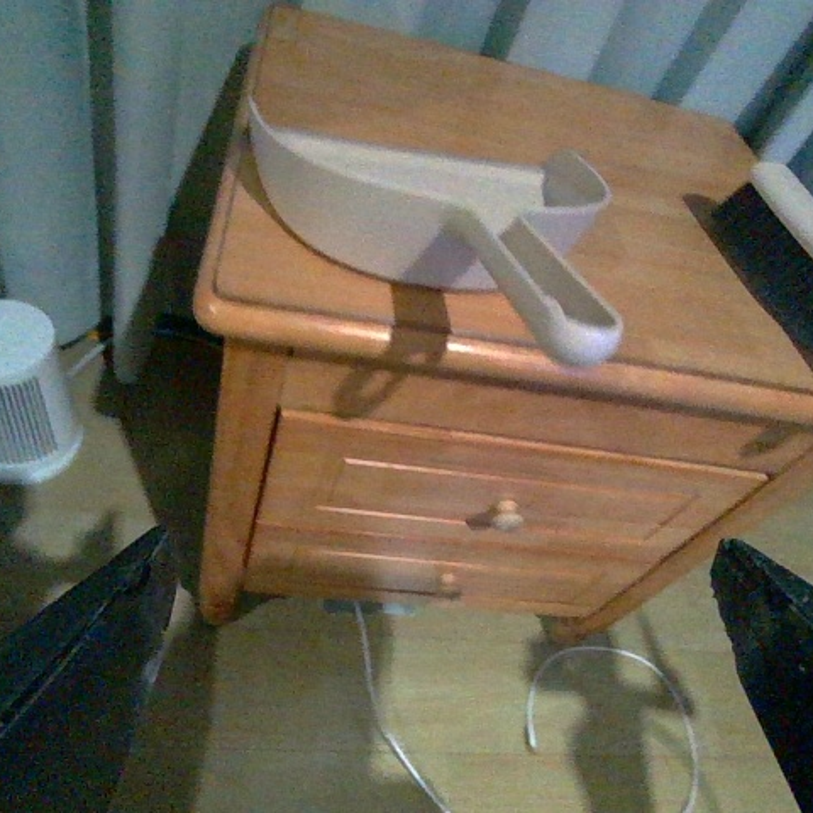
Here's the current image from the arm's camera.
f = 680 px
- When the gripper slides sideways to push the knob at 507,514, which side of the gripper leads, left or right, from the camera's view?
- Right
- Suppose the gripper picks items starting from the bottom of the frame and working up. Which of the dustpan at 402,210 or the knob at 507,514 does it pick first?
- The knob
